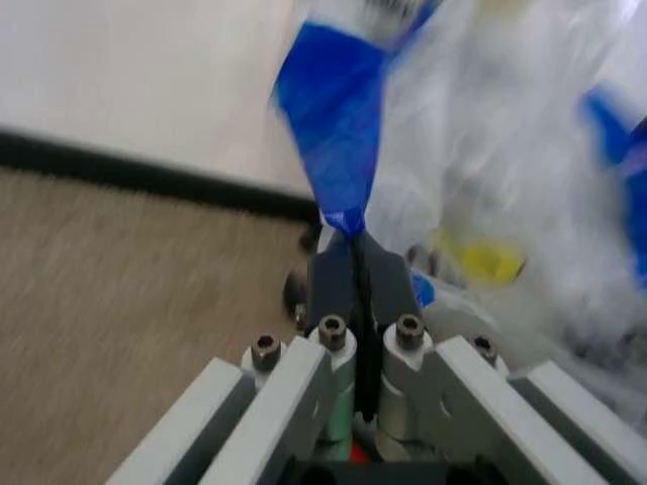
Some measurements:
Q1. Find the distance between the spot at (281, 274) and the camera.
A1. Roughly 52.9 cm

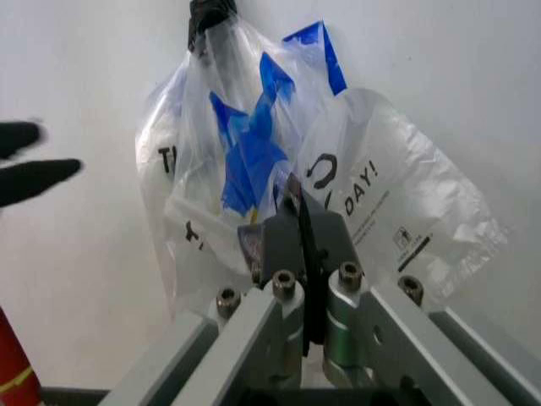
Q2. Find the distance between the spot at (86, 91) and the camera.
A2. Roughly 47.5 cm

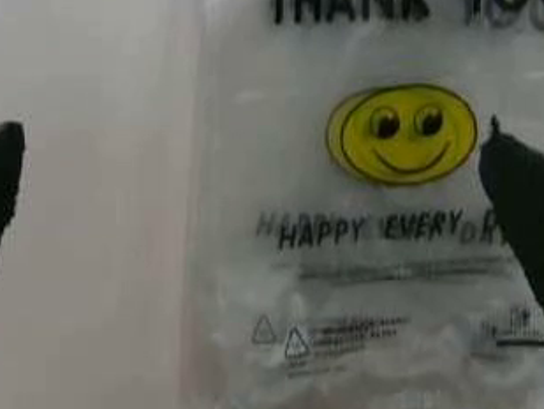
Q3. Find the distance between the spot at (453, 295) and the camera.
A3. Roughly 48.1 cm

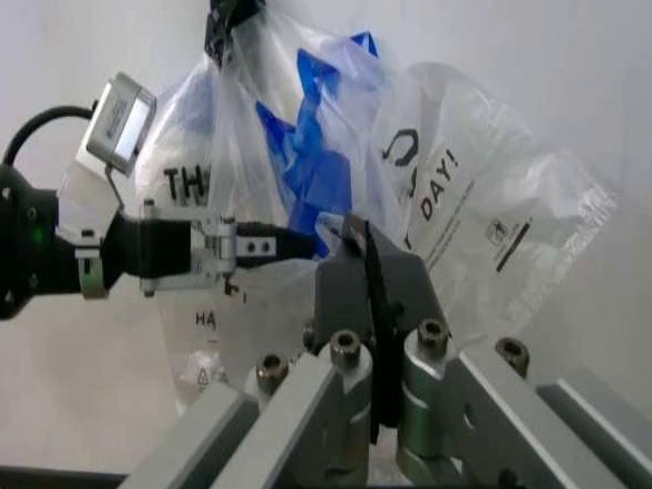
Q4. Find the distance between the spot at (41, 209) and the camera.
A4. Roughly 20.3 cm

